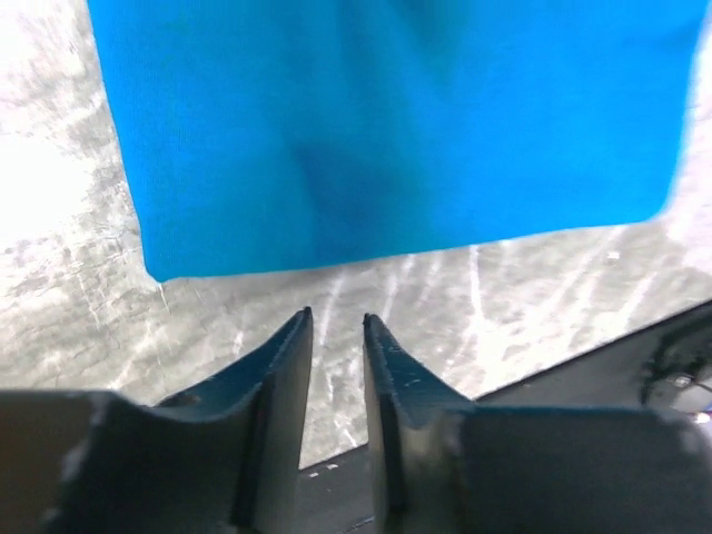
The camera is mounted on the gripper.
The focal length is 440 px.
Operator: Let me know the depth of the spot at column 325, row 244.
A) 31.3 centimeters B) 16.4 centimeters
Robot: B
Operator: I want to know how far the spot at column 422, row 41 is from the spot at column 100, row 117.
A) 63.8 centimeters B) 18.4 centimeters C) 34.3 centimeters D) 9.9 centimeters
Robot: D
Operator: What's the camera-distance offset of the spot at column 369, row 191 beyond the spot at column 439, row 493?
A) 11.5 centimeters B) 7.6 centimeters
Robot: A
